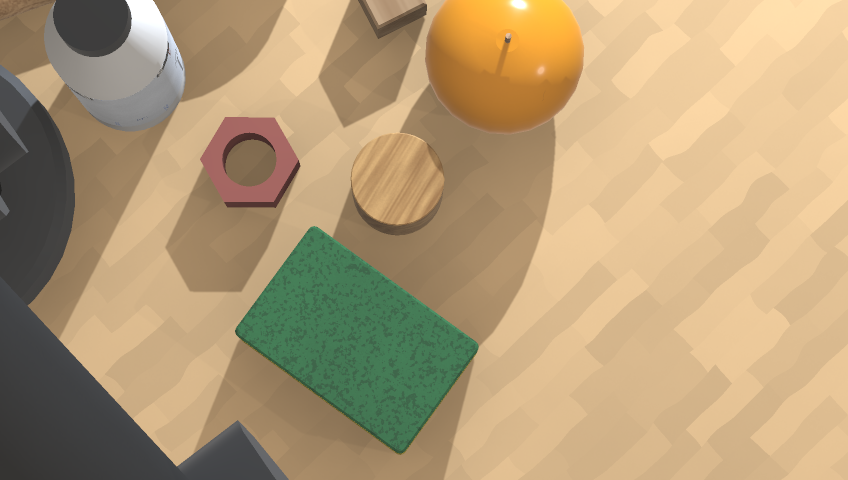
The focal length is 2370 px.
Q1. how far between pixel 75,451 and the bottle at 116,60
In inches, please.
A1. Roughly 16.3 in

Q2. How far does the sponge at 357,340 lie from the point of view of this shot in inches?
A2. Roughly 41.0 in

Q3. Distance of the cylinder at 397,183 from camera < 26 in? True or false?
A3. False

Q4. How far off is the bottle at 116,60 from whoever took this picture in inches?
A4. Roughly 38.2 in

Q5. In terms of distance from the camera, does pixel 647,361 exceed pixel 75,451? True or false?
A5. True

Q6. the camera and the nut at 241,133 less than 60 in apart? True or false?
A6. True

